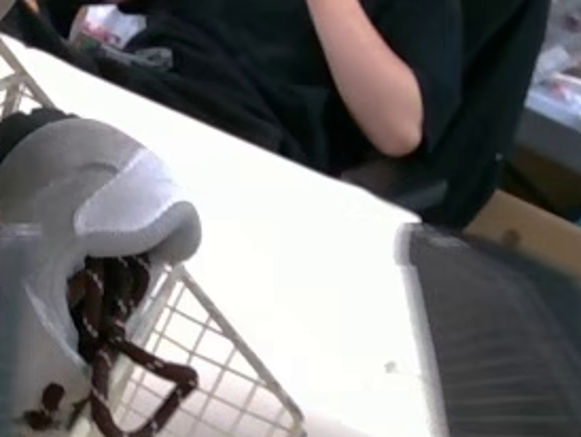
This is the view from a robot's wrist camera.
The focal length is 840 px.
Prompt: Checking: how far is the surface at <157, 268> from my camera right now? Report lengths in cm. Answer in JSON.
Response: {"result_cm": 23.6}

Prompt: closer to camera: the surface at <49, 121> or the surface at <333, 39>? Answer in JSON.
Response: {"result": "surface at <49, 121>"}

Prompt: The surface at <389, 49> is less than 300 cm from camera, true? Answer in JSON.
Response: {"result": true}

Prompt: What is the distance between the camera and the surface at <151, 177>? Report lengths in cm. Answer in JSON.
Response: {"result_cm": 22.6}

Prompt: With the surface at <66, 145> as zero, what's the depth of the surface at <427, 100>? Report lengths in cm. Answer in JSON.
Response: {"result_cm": 97.9}

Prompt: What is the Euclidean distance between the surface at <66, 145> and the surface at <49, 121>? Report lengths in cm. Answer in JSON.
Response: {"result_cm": 1.5}

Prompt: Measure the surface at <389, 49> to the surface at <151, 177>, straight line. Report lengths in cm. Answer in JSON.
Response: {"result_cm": 97.6}

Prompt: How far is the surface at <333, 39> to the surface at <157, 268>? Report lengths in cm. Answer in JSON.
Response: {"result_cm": 92.2}

